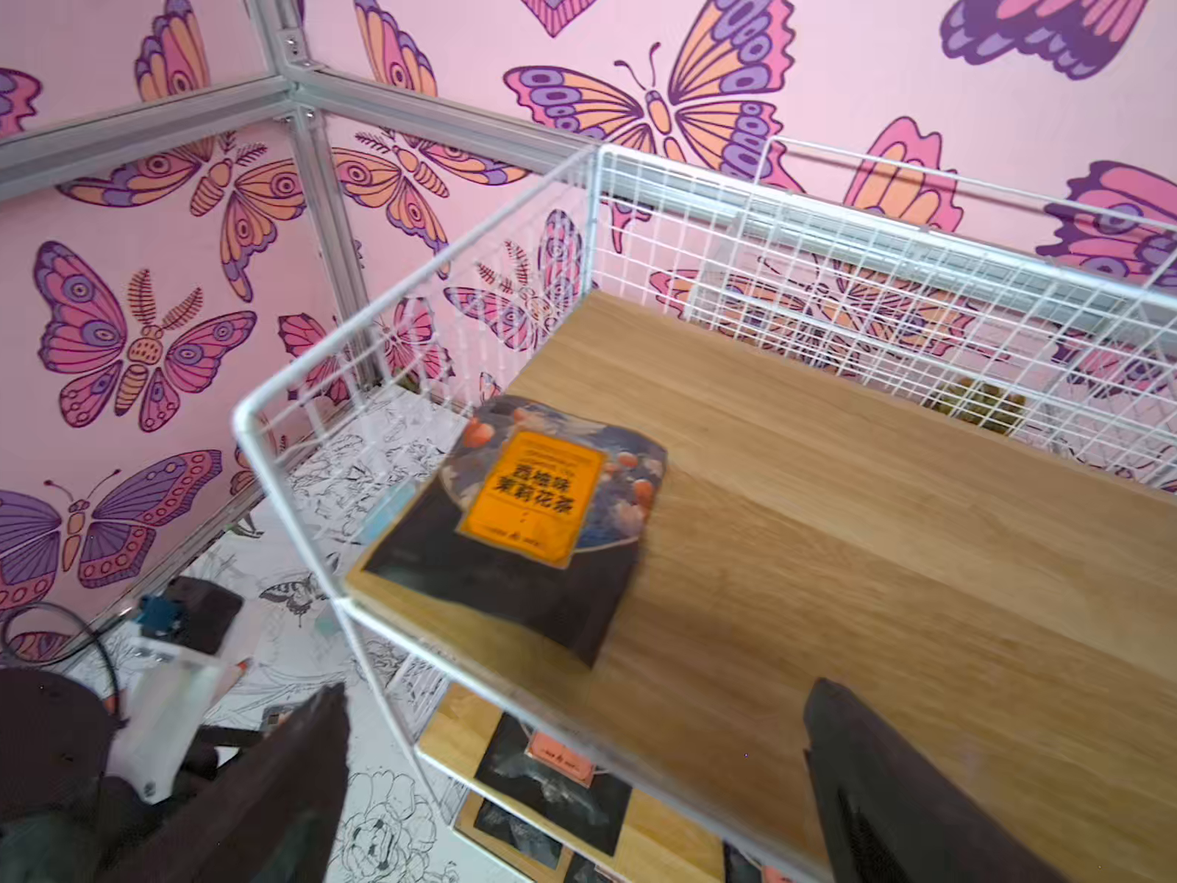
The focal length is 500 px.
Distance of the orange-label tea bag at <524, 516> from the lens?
About 164 millimetres.
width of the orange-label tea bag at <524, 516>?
About 36 millimetres.
